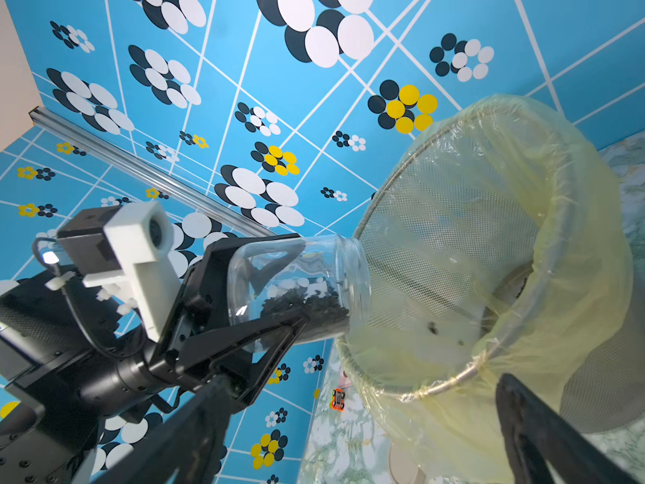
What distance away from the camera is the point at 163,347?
211 mm

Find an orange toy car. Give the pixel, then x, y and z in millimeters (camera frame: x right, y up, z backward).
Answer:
[338, 399], at (47, -374, -697)

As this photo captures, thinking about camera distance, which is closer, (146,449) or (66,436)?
(146,449)

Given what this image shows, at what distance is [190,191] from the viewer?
2.919 feet

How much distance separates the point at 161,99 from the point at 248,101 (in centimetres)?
22.4

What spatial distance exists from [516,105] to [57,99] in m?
1.016

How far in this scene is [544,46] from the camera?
318 mm

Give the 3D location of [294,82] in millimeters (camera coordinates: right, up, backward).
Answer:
(-45, 265, -486)

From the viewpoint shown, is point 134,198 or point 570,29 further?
point 134,198

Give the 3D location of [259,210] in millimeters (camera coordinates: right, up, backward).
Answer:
(-189, 93, -878)

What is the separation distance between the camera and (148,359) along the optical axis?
8.51 inches

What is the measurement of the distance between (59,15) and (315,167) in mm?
527

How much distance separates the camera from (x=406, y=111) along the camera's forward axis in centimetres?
45.6

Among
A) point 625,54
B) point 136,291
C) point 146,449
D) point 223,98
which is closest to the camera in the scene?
point 146,449

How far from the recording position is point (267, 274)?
22.1 cm

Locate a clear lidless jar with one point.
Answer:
[296, 289]

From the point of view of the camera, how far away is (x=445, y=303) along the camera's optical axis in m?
0.388

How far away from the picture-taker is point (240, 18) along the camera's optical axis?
17.01 inches

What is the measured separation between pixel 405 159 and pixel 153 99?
0.606 meters
